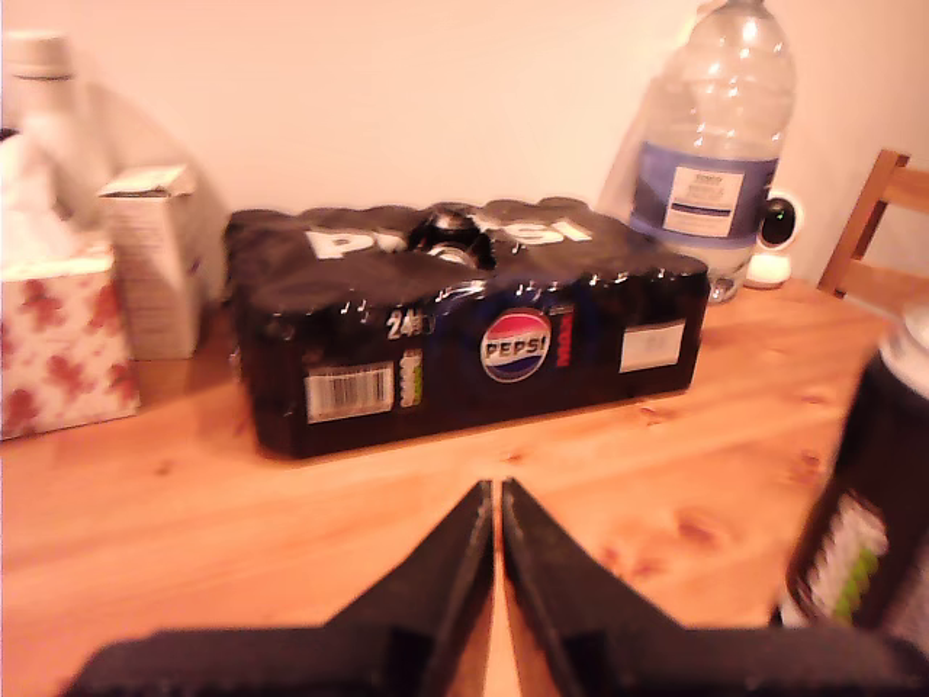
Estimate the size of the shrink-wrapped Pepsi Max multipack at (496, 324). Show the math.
Real size ≈ 38.6 cm
Edge pixels: (237, 336), (704, 315)
Apparent size = √((704 − 237)² + (336 − 315)²) = 467 px
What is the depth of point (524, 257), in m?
0.560
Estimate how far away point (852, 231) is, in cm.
93.6
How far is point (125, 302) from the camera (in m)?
0.571
